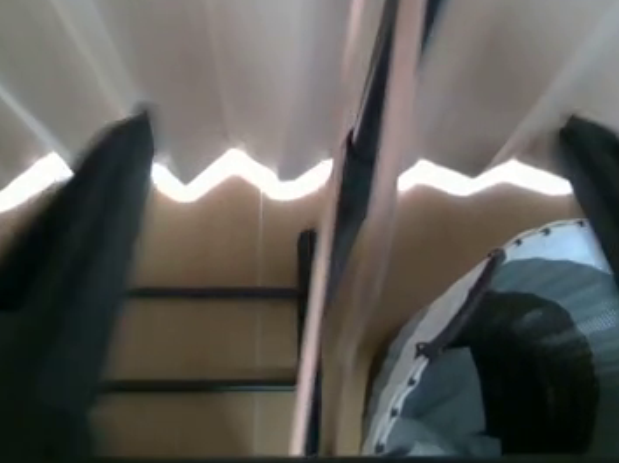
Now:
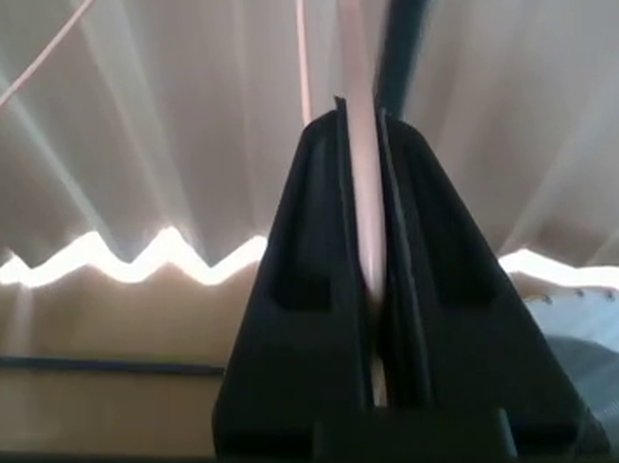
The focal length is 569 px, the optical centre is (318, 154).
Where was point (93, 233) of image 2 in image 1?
[52, 155]
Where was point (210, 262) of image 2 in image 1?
[184, 180]
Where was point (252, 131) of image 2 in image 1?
[222, 45]
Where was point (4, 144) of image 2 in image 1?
out of view
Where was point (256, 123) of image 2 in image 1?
[225, 36]
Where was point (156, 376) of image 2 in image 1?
[134, 300]
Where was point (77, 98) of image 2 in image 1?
[11, 15]
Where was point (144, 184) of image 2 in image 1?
[104, 103]
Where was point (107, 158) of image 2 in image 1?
[57, 78]
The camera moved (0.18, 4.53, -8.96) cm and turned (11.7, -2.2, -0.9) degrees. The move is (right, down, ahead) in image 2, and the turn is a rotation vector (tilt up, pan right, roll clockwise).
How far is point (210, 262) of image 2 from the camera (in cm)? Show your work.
Same point in image 1: (184, 180)
Lens distortion: small
Without the rotation = (184, 180) rotated by (-11.7, 2.2, 0.9) degrees = (202, 296)
Shift in y = 296 − 262 = 34 px
Pixels from centre = 296 − 154 = 142 px
Depth = (focal length × move down − pixels from centre × move ahead) / shift = (569 × 4.53 − 142 × (-8.96)) / 34 = (2577.57 − (-1272.32)) / 34 = 3849.89 / 34 = 113.2 cm
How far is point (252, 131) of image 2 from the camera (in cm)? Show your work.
Same point in image 1: (222, 45)
Lens distortion: small
Without the rotation = (222, 45) rotated by (-11.7, 2.2, 0.9) degrees = (247, 161)
Shift in y = 161 − 131 = 30 px
Pixels from centre = 161 − 154 = 7 px
Depth = (focal length × move down − pixels from centre × move ahead) / shift = (569 × 4.53 − 7 × (-8.96)) / 30 = (2577.57 − (-62.72)) / 30 = 2640.29 / 30 = 88.0 cm
